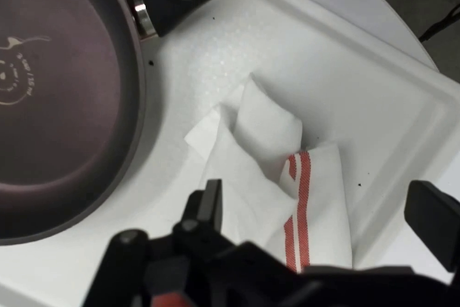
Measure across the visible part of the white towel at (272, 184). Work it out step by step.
Real size: about 20.6 cm
Edges: (198, 123), (350, 248)
Size in the image = sqrt((350 - 198)^2 + (248 - 123)^2) = 197 px
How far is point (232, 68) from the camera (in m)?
0.334
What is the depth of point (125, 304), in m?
0.080
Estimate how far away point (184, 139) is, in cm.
34.4
